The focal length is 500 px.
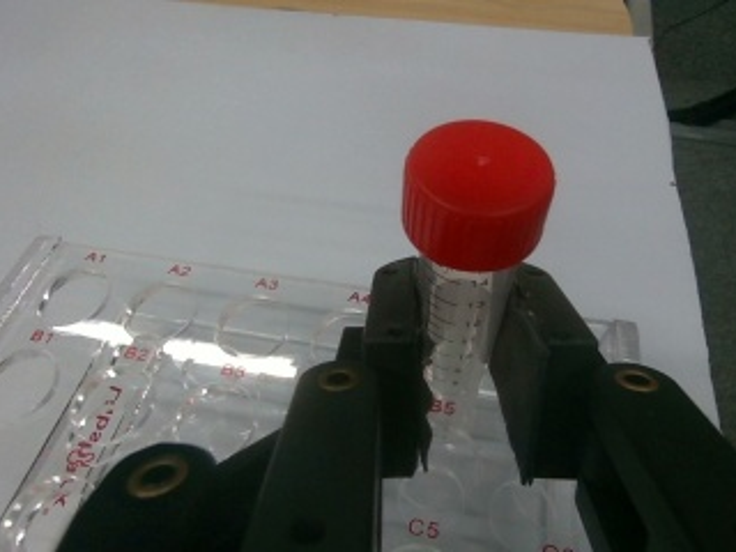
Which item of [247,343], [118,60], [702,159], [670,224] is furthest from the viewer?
[702,159]

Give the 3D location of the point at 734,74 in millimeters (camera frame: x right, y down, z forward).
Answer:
(944, -519, 1204)

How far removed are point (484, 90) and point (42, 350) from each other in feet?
0.792

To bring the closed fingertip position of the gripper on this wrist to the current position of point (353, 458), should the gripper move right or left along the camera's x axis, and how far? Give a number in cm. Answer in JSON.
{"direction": "left", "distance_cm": 2.0}

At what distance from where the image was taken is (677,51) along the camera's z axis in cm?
127.2

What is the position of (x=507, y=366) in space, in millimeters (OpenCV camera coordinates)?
(24, 16, 84)

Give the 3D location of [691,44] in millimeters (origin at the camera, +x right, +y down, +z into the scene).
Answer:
(881, -631, 1285)

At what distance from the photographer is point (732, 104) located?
1.013m

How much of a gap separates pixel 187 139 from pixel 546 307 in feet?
0.788

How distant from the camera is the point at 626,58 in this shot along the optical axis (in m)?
0.285

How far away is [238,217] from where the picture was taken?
0.776 ft

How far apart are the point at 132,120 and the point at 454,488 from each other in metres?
0.251

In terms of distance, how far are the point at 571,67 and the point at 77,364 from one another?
0.937 feet

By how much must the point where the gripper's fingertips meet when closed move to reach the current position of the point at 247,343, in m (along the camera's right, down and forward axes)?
(-0.047, 0.010, 0.012)

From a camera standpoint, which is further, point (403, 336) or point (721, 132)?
point (721, 132)

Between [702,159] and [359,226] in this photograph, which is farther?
[702,159]

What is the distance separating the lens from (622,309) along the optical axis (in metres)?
0.193

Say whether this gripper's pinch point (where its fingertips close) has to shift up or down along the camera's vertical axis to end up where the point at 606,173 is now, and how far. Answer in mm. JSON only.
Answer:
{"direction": "up", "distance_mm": 56}

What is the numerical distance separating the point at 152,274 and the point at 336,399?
8.5 centimetres

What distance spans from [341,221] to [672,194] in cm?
15.6

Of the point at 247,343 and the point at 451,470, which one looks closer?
the point at 247,343

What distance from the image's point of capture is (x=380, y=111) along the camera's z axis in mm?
272

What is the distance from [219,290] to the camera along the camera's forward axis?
0.128 metres

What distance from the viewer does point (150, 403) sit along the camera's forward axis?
11.8 centimetres

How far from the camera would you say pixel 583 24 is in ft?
1.108

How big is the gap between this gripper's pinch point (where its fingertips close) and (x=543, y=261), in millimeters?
115

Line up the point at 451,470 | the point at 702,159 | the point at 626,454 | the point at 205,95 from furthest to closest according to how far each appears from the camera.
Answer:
the point at 702,159 → the point at 205,95 → the point at 451,470 → the point at 626,454
